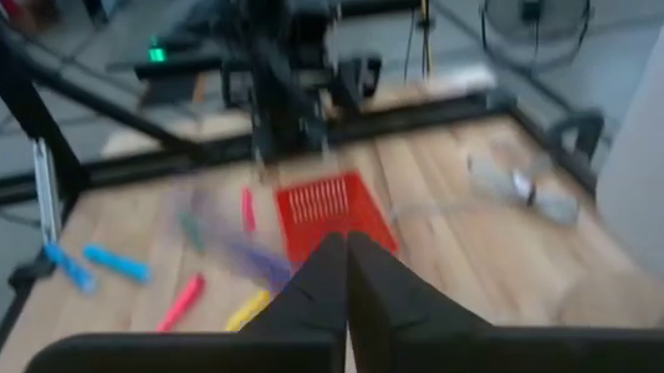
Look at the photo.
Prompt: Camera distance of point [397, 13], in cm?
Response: about 86.0 cm

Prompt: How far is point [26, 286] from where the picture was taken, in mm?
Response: about 505 mm

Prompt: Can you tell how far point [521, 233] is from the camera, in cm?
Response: about 49.6 cm

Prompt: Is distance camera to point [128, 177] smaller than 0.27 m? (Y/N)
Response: N

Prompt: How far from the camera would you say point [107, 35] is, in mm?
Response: about 3972 mm

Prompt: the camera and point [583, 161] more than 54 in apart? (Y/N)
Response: N

